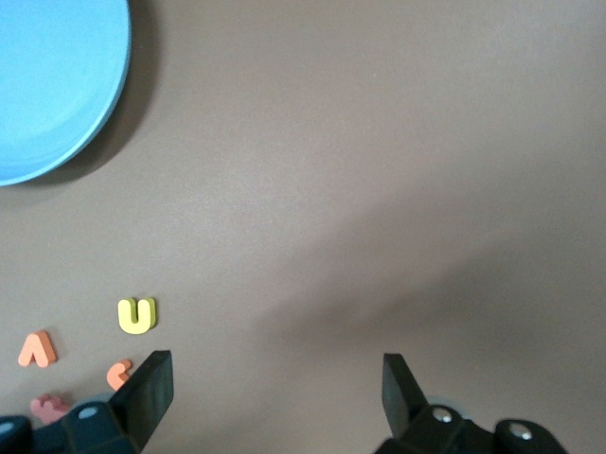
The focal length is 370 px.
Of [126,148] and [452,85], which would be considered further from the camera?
[126,148]

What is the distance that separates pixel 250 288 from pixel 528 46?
0.245 m

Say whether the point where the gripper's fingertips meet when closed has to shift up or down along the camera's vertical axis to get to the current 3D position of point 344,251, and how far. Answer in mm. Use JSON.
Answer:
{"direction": "up", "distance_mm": 44}

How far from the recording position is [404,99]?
0.800 feet

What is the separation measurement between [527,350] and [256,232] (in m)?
0.200

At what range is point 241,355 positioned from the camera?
260 millimetres

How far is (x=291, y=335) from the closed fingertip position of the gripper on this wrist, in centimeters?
9.4

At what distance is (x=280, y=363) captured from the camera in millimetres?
258

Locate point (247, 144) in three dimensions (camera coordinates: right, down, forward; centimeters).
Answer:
(-4.0, -5.9, 25.4)

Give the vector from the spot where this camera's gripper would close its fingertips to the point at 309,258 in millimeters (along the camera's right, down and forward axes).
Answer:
(13, -39, 90)

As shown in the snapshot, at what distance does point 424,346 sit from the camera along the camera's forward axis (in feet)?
0.816

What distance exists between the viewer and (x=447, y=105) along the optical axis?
0.242 m

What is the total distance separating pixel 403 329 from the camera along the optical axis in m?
0.249

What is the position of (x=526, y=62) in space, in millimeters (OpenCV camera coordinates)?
(144, -108, 236)

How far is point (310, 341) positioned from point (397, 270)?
0.255ft

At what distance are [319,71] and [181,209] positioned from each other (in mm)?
136

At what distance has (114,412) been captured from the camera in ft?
0.364

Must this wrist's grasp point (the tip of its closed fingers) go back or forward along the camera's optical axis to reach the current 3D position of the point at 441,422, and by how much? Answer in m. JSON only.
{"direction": "back", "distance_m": 0.063}

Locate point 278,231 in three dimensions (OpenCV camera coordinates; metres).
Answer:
(-0.018, 0.002, 0.255)

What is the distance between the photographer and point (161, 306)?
26.4cm

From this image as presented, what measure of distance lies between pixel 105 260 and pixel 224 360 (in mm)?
114

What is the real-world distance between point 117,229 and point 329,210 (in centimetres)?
15.3

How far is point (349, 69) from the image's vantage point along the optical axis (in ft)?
0.808
